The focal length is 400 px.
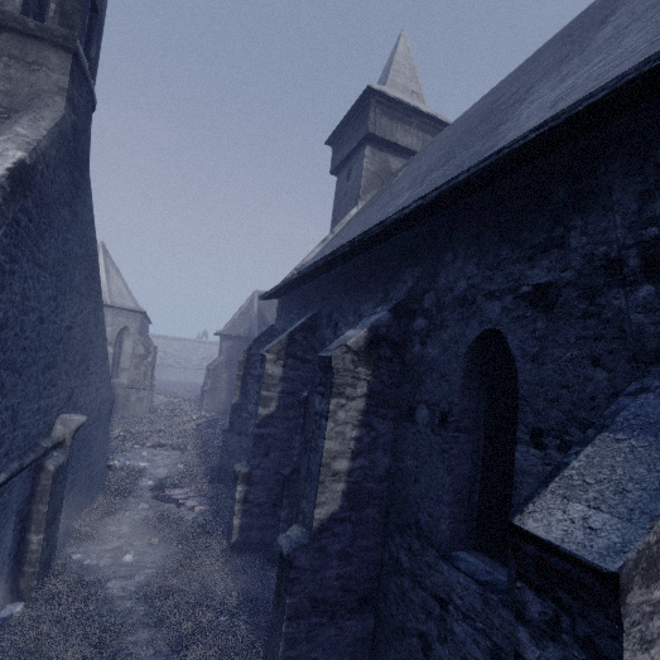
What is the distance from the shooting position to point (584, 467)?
235 cm

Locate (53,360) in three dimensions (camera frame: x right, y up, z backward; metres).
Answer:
(-5.08, -0.58, -7.73)

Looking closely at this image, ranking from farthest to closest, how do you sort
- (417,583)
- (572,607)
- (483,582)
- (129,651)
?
(129,651), (417,583), (483,582), (572,607)

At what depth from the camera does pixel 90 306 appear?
9708 mm

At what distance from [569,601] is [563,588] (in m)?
0.06

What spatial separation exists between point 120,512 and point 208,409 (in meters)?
23.9

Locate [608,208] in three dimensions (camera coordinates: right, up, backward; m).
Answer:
(2.38, 1.03, -3.36)

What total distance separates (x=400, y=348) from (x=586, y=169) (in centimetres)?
338

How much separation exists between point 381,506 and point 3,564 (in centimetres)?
582

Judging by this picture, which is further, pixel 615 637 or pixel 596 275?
pixel 596 275

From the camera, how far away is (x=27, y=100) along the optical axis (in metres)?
6.74

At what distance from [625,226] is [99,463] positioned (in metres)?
14.1

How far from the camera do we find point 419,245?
20.3 feet

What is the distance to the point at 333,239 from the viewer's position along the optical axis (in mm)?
14032

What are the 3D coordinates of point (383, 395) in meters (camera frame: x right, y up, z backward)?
(0.83, -1.02, -6.12)

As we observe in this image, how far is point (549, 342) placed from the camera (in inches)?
146

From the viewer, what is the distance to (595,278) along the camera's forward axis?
11.1 feet

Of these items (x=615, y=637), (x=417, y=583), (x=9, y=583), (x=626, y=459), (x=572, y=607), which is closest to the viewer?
(x=615, y=637)

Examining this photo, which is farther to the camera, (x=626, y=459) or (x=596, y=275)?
(x=596, y=275)

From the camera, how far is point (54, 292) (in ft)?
24.1

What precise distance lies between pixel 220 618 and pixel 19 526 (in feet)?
12.6

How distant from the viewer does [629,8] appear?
17.7 feet

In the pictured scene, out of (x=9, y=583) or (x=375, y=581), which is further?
(x=9, y=583)
